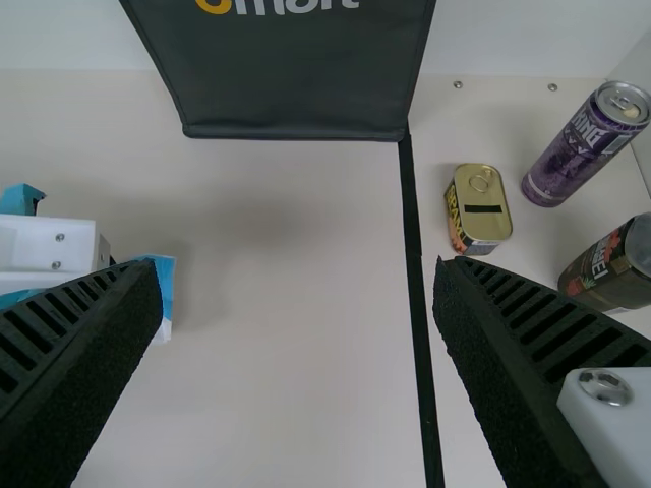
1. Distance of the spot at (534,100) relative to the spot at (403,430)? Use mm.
That's roughly 493 mm.
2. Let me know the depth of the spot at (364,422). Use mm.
Approximately 395 mm.
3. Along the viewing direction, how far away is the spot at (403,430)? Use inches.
About 15.5 in.
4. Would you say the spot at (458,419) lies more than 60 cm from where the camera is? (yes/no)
no
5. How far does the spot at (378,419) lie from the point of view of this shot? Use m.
The camera is 0.396 m from the spot at (378,419).
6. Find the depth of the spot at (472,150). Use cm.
Estimated at 53.7 cm.
